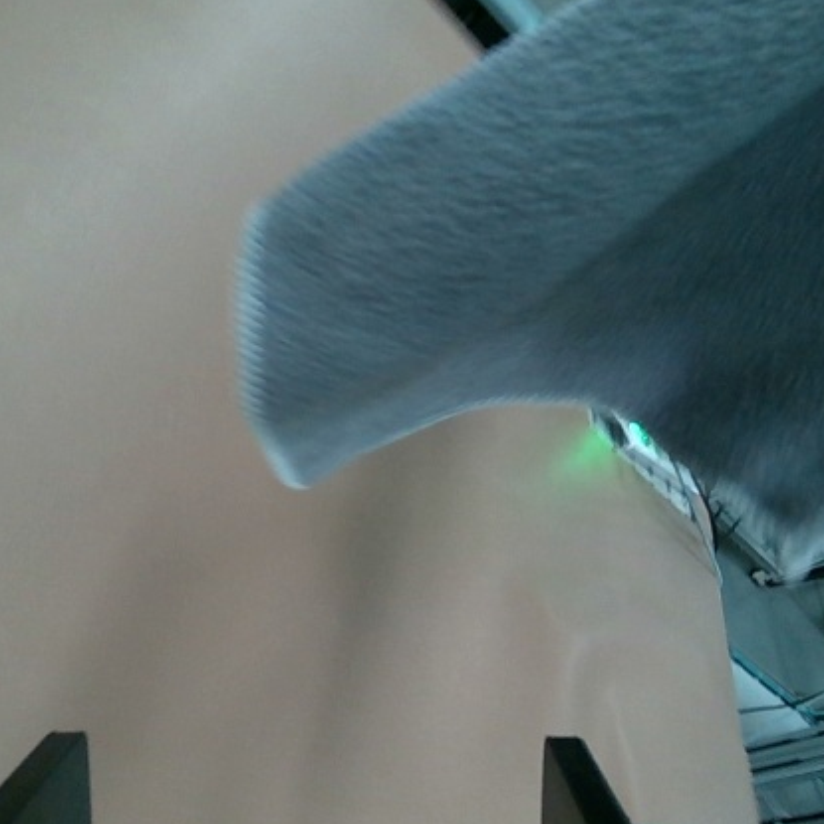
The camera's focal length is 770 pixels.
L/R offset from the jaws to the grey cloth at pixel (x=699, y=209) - 8.5 centimetres right
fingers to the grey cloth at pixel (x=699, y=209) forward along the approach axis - 1.9 centimetres
